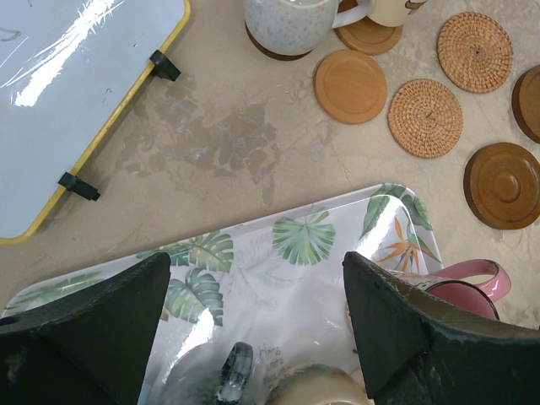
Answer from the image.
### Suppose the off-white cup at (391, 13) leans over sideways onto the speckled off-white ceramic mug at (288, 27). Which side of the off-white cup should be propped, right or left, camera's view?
Left.

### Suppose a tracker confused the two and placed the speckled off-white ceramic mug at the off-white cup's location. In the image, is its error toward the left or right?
Right.

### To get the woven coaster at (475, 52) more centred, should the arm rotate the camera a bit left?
No.

